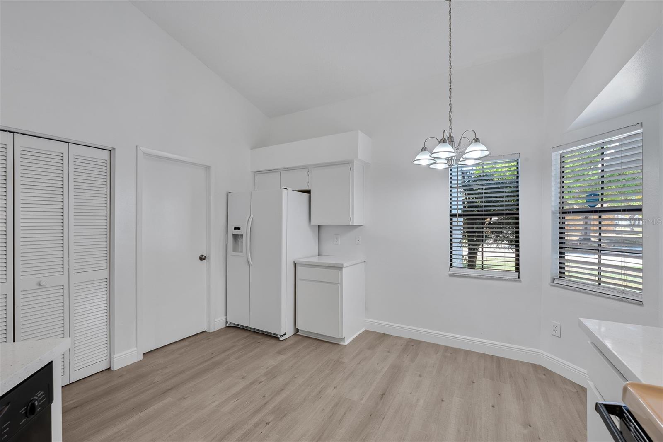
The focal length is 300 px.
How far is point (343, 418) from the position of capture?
2.05m

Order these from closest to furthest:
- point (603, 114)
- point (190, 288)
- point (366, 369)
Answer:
point (603, 114) < point (366, 369) < point (190, 288)

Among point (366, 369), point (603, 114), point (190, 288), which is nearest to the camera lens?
point (603, 114)

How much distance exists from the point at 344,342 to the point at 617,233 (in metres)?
2.61

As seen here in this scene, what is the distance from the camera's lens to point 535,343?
2.82 meters

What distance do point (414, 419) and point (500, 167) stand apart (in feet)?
7.91

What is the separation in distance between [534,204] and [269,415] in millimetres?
2907

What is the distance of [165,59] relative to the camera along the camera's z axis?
3105mm

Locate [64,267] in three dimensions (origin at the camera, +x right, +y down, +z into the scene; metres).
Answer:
(-2.19, 0.38, 2.44)

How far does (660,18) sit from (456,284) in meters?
2.50

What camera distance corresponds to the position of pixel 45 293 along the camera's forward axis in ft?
7.66

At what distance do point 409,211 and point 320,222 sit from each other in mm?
1073

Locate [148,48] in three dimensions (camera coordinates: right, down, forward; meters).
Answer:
(-1.82, -1.72, 2.94)

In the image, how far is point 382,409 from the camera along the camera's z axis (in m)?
2.14

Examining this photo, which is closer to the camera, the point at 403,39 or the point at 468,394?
the point at 468,394

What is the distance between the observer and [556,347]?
2646 millimetres

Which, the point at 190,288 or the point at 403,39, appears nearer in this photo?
the point at 403,39

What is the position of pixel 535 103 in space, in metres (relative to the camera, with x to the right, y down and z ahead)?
(1.94, -1.12, 2.82)

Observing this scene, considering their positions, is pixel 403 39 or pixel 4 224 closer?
pixel 4 224

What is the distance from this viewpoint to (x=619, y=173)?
2.21 m

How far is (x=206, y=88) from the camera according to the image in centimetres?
357

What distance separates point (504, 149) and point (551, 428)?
2324 mm

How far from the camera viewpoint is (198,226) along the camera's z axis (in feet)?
11.7
